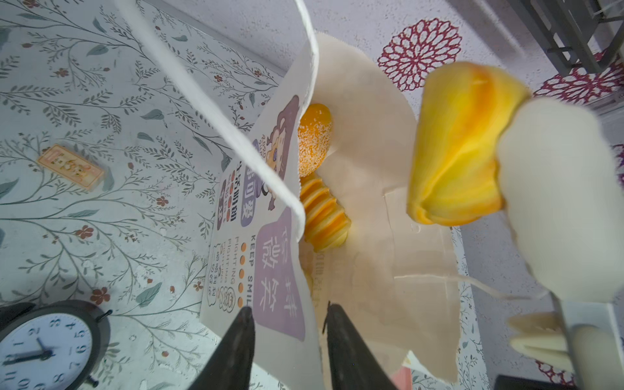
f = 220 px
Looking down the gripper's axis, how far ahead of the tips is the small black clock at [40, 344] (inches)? Looks like 2.7 inches.
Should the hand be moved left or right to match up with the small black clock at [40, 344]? The answer is left.
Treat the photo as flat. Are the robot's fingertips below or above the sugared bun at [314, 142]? The robot's fingertips appear below the sugared bun at [314, 142] in the photo.
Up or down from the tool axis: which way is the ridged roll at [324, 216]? It's down in the gripper's frame.
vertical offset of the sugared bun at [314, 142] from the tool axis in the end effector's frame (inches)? It's 1.3 inches up in the gripper's frame.
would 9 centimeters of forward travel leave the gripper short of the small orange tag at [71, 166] Yes
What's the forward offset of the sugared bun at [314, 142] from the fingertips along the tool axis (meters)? 0.154 meters or so.
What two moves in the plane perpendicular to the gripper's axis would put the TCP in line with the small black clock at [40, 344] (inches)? Move 9.7 inches left and 5.2 inches down.
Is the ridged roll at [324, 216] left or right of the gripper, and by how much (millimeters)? My estimate is 39 millimeters right.
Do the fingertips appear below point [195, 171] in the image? Yes.
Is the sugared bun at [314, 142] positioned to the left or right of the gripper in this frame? The answer is right.
